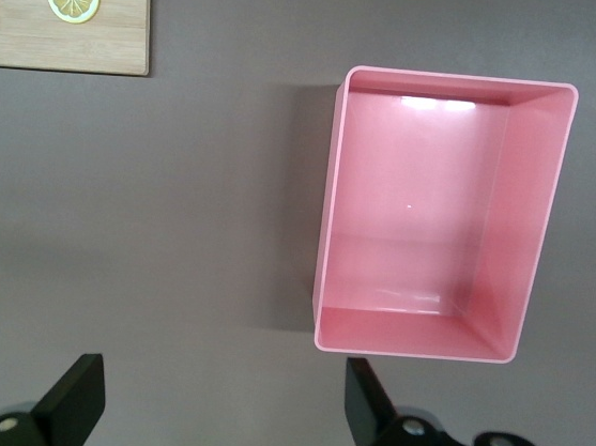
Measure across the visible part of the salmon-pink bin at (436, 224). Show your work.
Real size: about 32.0 cm
Opposite edges: (426, 357), (459, 75)
Apparent size = sqrt((459 - 426)^2 + (357 - 75)^2) = 284 px
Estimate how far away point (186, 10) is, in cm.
49.5
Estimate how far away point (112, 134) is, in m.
0.529
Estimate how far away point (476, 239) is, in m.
0.553
